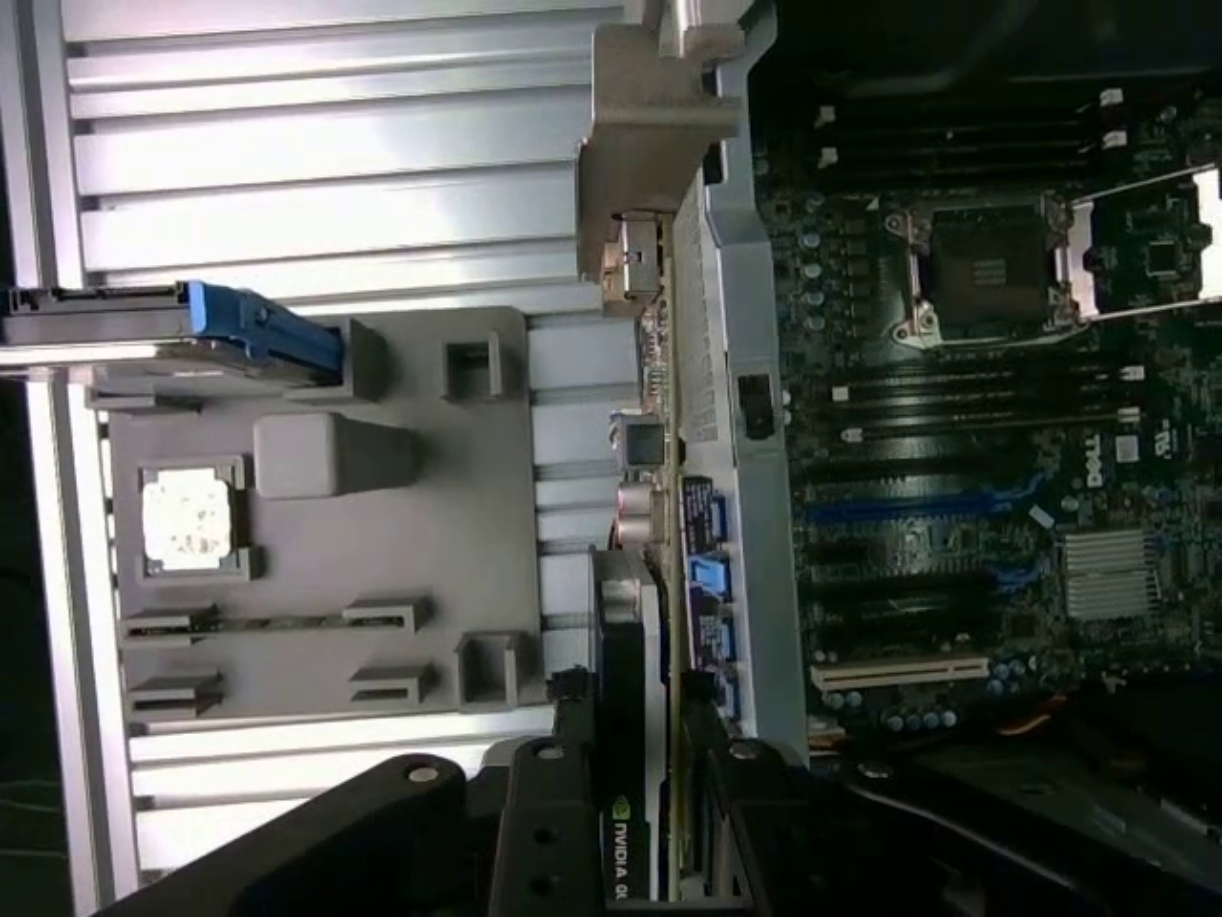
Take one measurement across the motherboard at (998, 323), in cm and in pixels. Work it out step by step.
Real size ≈ 31.0 cm
Edge pixels: (985, 101), (1022, 715)
Size in the image = √((1022 - 985)² + (715 - 101)²) = 615 px
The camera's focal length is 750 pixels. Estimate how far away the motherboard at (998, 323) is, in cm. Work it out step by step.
Distance = focal length · real size / size in the image = 750 · 31.0 / 615 = 37.8 cm
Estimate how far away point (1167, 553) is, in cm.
38.6
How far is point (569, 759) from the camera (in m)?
0.106
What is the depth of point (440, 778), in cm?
9.7
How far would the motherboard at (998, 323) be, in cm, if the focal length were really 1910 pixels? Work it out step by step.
Distance = focal length · real size / size in the image = 1910 · 31.0 / 615 = 96.3 cm
